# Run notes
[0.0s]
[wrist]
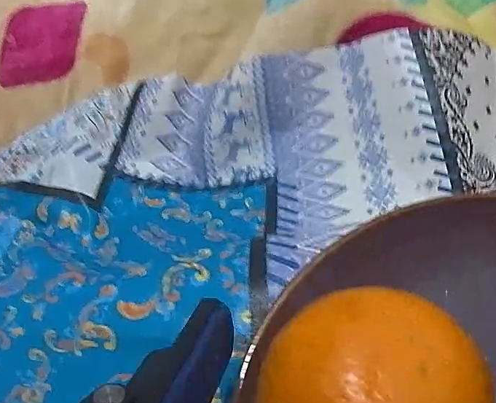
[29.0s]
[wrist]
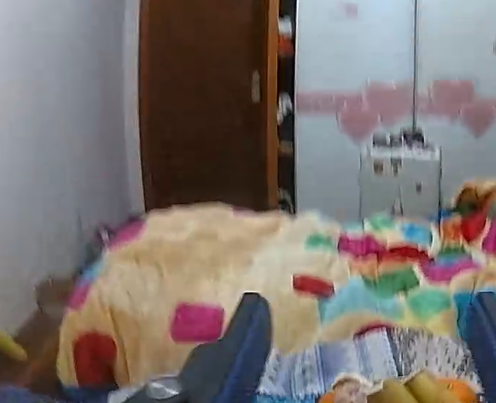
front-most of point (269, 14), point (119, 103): point (269, 14)
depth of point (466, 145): 84 inches
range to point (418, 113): 84 inches
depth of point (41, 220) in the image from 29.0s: 73 inches
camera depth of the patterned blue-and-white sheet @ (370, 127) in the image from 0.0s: 11 inches
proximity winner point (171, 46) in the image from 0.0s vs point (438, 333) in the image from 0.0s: point (438, 333) in the image from 0.0s
